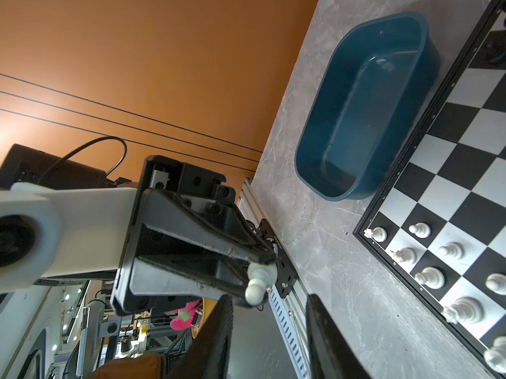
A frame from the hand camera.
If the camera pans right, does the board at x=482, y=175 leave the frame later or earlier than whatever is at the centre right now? later
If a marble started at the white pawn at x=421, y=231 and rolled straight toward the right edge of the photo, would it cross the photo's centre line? no
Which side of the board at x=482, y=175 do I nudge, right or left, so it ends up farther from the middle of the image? left
